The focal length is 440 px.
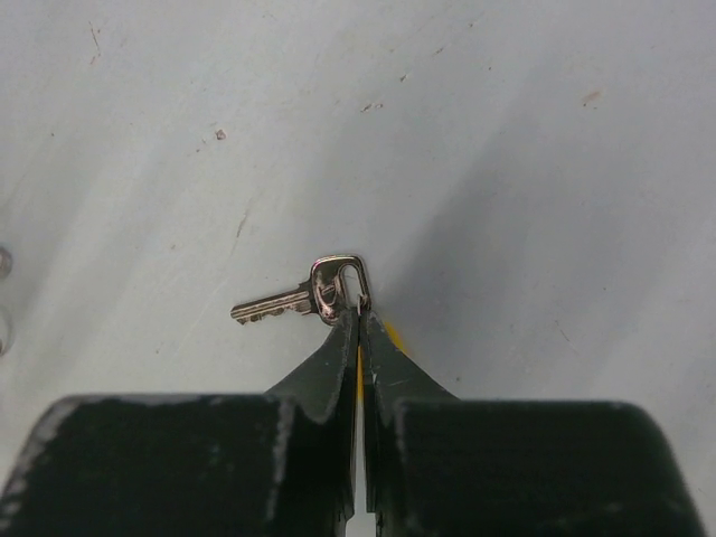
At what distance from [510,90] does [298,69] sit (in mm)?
77

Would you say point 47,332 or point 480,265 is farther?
point 47,332

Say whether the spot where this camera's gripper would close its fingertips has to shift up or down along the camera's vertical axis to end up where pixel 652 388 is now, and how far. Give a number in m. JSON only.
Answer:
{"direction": "down", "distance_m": 0.022}

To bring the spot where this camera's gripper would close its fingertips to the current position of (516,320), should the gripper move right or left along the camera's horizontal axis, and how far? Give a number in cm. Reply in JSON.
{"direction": "right", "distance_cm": 5.3}

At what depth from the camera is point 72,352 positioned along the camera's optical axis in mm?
176

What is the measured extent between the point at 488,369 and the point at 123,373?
140mm

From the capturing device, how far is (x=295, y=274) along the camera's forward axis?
0.530ft

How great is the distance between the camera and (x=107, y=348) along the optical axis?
0.173 m

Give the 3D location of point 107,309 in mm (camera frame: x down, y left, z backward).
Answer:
(15, 102, -173)

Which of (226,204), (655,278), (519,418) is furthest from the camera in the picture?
(226,204)

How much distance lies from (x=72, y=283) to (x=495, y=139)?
0.173 m

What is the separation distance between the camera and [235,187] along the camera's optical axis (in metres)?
0.166

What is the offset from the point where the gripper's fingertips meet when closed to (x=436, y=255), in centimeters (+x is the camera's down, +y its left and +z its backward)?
(-2.2, -2.7, -0.4)

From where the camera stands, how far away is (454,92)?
15.4 cm

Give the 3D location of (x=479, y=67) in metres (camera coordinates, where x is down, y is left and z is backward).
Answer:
(-0.071, -0.041, -0.152)

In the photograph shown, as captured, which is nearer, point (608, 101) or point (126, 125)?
point (608, 101)

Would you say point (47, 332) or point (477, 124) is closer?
point (477, 124)

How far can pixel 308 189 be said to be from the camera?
0.529 ft

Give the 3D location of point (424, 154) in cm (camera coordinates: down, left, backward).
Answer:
(-4.1, -2.2, -15.5)

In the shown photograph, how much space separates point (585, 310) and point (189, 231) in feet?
0.479

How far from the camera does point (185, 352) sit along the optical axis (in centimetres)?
16.8

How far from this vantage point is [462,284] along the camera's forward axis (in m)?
0.152

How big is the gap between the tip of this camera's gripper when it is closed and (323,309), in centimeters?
1.6

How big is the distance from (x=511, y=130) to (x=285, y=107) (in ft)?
0.270

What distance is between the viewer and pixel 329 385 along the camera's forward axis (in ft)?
0.278

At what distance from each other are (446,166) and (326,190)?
0.145 ft

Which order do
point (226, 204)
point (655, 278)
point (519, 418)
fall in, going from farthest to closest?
point (226, 204), point (655, 278), point (519, 418)
